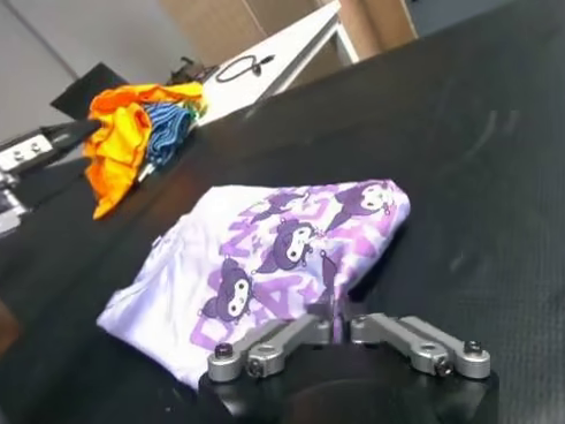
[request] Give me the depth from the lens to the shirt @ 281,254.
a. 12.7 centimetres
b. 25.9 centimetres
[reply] b. 25.9 centimetres
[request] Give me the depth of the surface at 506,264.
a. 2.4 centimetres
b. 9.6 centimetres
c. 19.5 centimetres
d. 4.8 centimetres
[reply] c. 19.5 centimetres
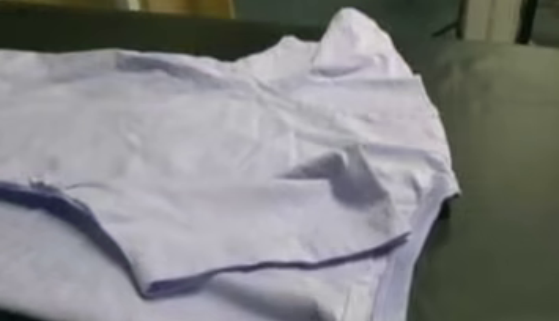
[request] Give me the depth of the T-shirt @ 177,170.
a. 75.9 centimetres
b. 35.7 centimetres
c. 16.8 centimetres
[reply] b. 35.7 centimetres
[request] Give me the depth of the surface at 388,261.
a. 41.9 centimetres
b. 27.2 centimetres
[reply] b. 27.2 centimetres
